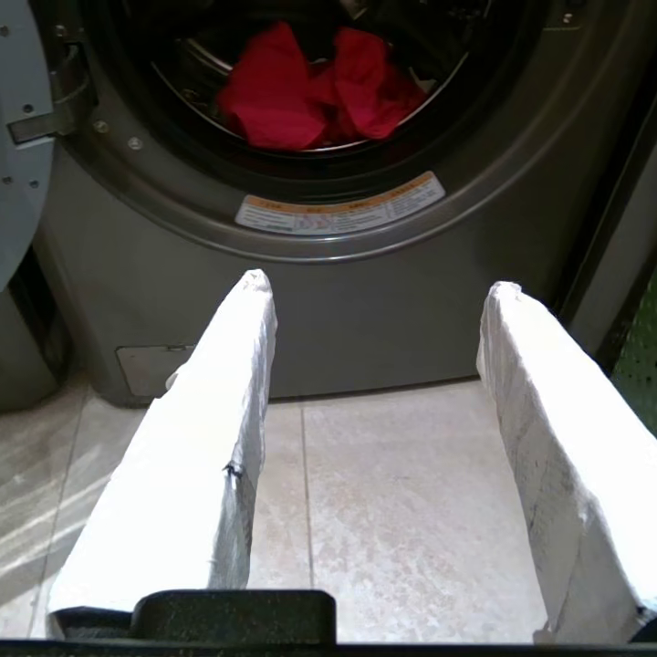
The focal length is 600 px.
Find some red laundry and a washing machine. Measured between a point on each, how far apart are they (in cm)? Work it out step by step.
Red laundry: at (302, 106), depth ≈ 70.7 cm
Washing machine: at (383, 224), depth ≈ 70.5 cm
Difference across the image ≈ 17.1 cm
Depth difference = 70.7 − 70.5 = 0.2 cm
Distance = √(difference across the image² + depth difference²) = √(17.1² + 0.2²) = 17.1 cm
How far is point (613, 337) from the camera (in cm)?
87.2
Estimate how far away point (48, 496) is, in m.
0.792
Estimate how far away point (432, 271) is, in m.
0.746
